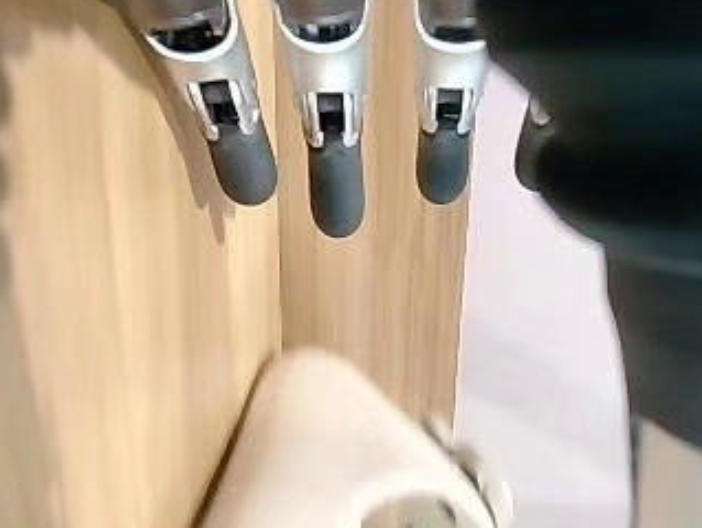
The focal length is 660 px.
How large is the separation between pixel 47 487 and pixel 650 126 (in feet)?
0.178

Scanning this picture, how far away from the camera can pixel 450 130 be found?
0.468ft

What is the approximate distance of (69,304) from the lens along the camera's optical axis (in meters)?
0.058

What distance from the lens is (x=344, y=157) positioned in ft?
0.497

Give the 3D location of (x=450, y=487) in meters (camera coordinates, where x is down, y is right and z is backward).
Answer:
(0.060, 0.027, -0.174)

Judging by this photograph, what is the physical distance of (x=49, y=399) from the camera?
0.051 meters

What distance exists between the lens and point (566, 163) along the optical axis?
0.063 metres

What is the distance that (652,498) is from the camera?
68 mm

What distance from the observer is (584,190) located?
0.061 metres

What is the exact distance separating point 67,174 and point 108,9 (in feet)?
0.056

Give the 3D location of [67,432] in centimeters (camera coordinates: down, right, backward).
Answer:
(1.4, -2.3, -5.4)

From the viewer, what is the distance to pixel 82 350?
0.061 metres

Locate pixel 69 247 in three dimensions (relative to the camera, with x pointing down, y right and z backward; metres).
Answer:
(-0.001, -0.024, -0.059)

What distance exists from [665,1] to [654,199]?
0.014 meters

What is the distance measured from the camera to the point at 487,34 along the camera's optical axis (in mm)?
66
